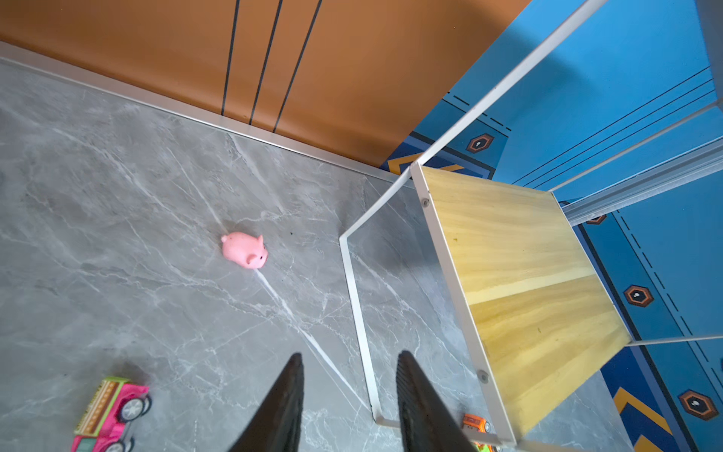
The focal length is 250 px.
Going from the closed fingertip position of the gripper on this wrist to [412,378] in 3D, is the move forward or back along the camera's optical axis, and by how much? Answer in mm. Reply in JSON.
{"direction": "back", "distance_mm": 18}

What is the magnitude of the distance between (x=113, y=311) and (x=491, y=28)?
1.524ft

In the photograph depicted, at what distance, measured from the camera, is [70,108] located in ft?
0.829

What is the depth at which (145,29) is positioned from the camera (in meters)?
0.267

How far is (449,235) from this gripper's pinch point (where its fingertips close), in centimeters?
14.8

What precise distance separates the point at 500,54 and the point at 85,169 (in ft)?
1.555

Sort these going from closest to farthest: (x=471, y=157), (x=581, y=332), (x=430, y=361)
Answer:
(x=581, y=332), (x=430, y=361), (x=471, y=157)

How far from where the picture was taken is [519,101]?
38.9 cm

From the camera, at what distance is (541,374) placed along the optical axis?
19.7 centimetres

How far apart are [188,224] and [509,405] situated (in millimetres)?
312

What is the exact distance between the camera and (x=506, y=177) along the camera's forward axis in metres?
0.562

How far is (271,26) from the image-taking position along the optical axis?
0.903ft

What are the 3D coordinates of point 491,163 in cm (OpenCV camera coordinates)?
(28.2, -11.1, 51.5)

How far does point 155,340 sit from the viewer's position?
0.215 meters

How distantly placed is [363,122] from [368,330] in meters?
0.286

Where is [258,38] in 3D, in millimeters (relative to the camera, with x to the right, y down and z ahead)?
(-106, -193, 285)

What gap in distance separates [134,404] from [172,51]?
0.325m

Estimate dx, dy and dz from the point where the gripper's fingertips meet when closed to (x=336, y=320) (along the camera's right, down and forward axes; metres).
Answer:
(-0.019, 0.060, 0.209)

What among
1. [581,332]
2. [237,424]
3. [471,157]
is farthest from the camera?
[471,157]

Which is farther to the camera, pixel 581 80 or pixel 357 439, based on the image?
pixel 581 80

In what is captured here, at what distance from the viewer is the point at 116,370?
0.645ft

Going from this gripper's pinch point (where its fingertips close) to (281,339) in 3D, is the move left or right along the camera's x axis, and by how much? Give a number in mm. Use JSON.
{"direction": "left", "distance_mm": 73}

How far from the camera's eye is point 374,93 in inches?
13.98

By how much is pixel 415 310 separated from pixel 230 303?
0.248 meters

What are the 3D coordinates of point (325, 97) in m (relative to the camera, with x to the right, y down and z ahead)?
(-0.038, -0.162, 0.355)

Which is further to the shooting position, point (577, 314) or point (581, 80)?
point (581, 80)

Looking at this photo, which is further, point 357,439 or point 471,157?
point 471,157
